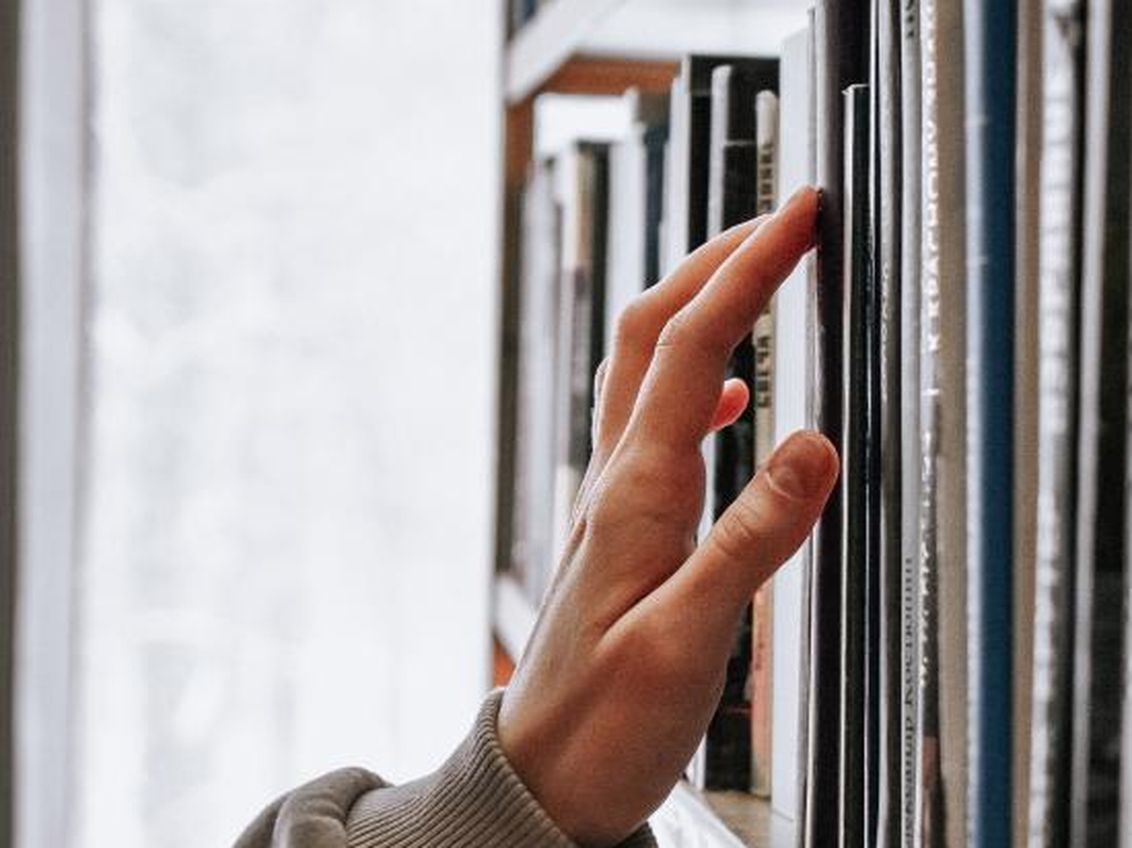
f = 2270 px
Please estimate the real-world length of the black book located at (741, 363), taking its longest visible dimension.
It measures roughly 9.3 inches.
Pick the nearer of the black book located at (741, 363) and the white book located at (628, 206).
The black book, it seems.
